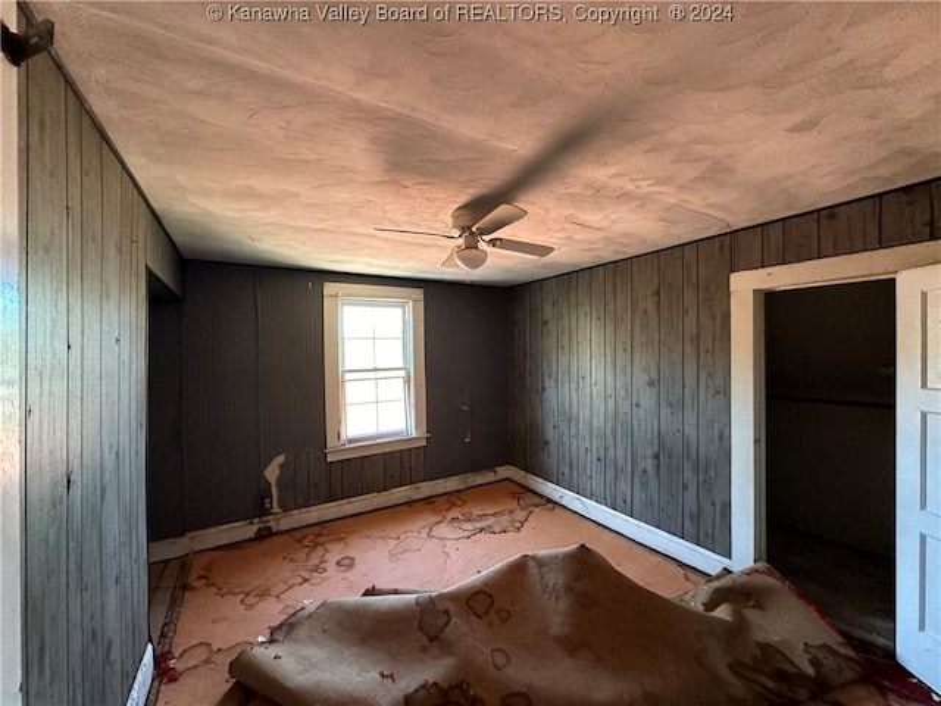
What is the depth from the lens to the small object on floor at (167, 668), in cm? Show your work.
Edges: (167, 650), (167, 683)
Real size across the line of sight ≈ 17.2 cm
Apparent size = 683 − 650 = 33 px
Focal length ≈ 400 px
Distance = focal length × real size ÷ apparent size = 400 × 17.2 ÷ 33 = 208.5 cm
